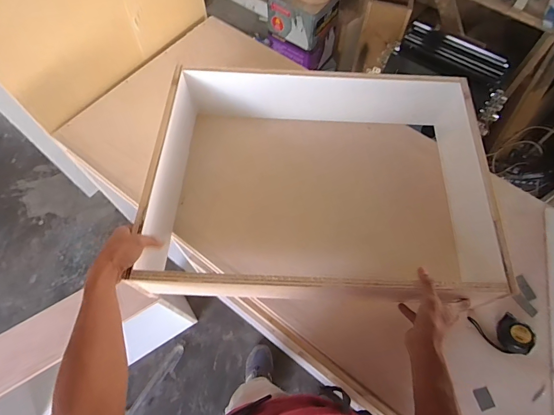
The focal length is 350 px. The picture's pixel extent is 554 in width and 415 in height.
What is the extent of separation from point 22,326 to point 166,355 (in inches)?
20.51

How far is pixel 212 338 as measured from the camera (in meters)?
1.43

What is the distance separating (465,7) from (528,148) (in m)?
0.86

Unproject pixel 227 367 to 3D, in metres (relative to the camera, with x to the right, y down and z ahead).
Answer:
(-0.193, 0.635, 1.383)

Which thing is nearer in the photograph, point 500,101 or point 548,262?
point 548,262

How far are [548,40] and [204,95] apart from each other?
1.30m

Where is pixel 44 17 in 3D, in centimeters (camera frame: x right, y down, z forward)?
(-48.3, -39.6, 74.8)

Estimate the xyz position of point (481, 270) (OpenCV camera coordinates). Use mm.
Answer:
(370, 114, 611)

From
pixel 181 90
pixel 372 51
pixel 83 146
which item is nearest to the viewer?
pixel 181 90

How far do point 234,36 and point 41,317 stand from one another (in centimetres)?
102.6

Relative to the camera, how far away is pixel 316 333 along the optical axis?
70.1 centimetres

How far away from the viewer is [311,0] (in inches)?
52.71

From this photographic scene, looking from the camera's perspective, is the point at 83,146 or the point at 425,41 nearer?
the point at 83,146

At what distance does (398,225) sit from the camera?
831 mm

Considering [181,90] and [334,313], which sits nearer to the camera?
[334,313]

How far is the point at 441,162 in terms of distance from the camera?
84.0 cm

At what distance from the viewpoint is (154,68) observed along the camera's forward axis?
3.294 ft

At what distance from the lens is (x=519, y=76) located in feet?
4.69

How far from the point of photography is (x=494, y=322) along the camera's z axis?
0.67m

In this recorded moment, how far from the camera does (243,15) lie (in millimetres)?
2239

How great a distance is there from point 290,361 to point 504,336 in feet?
3.01

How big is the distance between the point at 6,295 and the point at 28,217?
0.35 metres

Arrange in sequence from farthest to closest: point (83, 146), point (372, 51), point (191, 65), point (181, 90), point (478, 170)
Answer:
point (372, 51) → point (191, 65) → point (83, 146) → point (181, 90) → point (478, 170)
